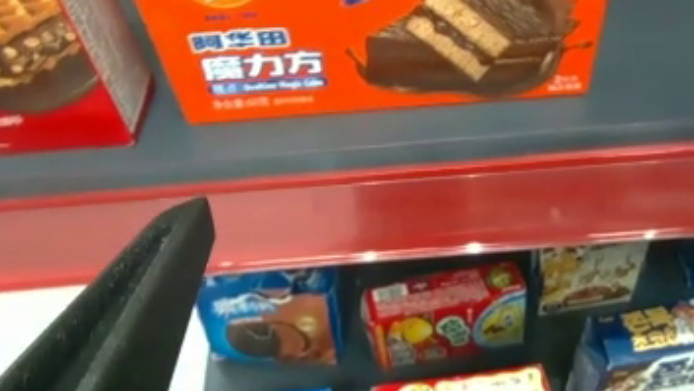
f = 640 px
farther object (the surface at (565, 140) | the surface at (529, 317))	surface at (529, 317)
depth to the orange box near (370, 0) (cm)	25.5
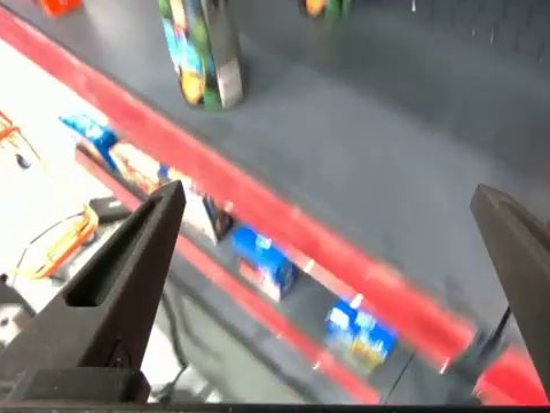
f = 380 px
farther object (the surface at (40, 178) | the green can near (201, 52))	surface at (40, 178)
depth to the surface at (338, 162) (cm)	31.7
